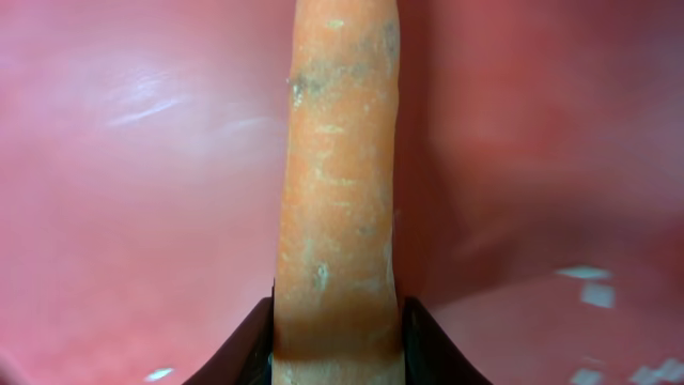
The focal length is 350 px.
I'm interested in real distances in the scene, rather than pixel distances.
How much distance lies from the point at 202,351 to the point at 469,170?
109mm

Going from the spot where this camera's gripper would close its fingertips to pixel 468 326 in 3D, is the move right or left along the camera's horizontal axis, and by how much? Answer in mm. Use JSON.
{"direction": "right", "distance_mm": 39}

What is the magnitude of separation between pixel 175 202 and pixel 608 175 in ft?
0.380

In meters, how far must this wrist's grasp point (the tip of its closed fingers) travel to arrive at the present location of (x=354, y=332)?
0.022

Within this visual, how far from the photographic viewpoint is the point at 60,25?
9.0 centimetres

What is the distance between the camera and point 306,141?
0.074m

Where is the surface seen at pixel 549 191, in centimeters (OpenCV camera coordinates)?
(5.2, 0.0, 8.6)

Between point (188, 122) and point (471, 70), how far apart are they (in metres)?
0.073

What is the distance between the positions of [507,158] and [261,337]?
0.230 feet

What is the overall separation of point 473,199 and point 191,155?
0.254ft

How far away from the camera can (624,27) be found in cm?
7.2

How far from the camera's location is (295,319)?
0.247ft

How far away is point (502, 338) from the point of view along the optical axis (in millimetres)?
102

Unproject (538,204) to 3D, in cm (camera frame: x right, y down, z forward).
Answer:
(5.0, 0.3, 8.7)

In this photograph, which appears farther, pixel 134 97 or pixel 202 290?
pixel 202 290

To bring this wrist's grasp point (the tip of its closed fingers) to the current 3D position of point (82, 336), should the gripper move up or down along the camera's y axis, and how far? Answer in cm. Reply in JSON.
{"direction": "down", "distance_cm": 2.1}

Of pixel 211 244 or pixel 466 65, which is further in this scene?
pixel 211 244

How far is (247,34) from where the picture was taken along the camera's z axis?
0.277 ft

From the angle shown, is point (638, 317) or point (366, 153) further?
point (638, 317)

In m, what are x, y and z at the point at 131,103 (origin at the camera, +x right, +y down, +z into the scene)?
(-0.057, -0.025, 0.094)

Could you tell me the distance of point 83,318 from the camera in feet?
0.417

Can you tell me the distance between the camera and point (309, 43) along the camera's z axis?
7.3 cm

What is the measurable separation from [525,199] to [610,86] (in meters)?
0.031

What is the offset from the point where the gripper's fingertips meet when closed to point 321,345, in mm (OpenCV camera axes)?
(-3, -1, -21)

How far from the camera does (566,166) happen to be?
3.27 inches
